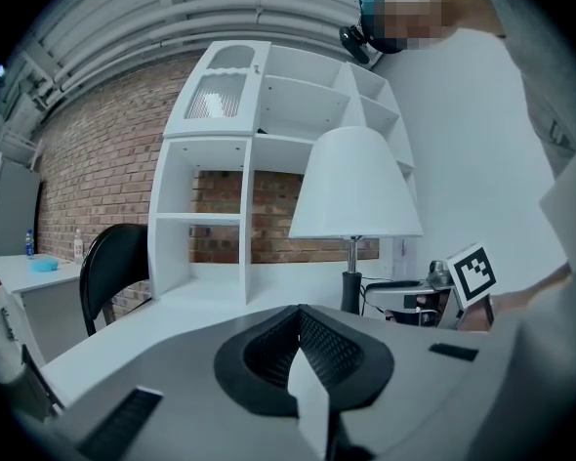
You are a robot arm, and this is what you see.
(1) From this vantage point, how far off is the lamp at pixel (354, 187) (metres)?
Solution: Maybe 0.145 metres.
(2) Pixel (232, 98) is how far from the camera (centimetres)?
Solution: It's about 38.0 centimetres away.
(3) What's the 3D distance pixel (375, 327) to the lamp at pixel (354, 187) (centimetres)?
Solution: It's about 13.1 centimetres.
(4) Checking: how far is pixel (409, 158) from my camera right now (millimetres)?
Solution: 510 millimetres.
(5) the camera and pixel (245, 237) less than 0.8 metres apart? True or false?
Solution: true
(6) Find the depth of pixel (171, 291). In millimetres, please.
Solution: Looks like 383 millimetres.
